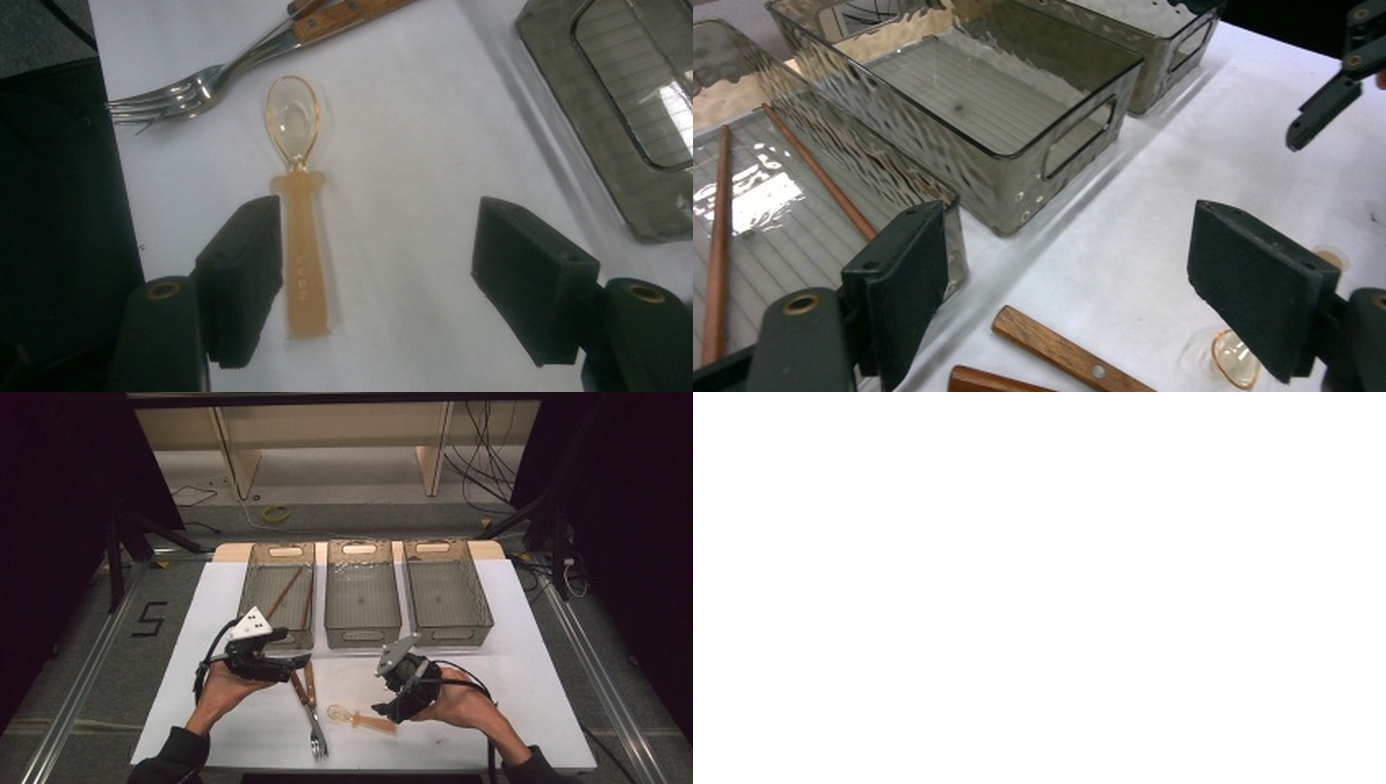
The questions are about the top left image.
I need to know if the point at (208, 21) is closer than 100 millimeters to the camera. Nope.
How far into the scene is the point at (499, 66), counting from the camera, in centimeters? Approx. 20.9 centimeters.
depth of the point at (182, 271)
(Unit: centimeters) Approx. 17.4 centimeters.
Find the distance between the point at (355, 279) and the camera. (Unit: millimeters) Approx. 176 millimeters.
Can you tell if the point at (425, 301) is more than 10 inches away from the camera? Nope.
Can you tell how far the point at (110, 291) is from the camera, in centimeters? Approx. 18.3 centimeters.
